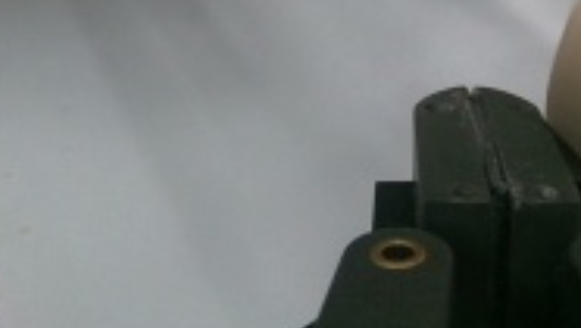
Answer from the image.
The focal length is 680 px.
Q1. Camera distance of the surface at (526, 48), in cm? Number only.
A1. 17.3

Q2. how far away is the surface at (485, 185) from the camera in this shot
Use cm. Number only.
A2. 7.6

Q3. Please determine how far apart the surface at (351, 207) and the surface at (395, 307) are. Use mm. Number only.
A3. 105

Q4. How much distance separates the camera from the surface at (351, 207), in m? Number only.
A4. 0.166

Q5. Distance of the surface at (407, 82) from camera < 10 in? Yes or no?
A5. Yes

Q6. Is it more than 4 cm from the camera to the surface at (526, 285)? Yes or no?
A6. Yes

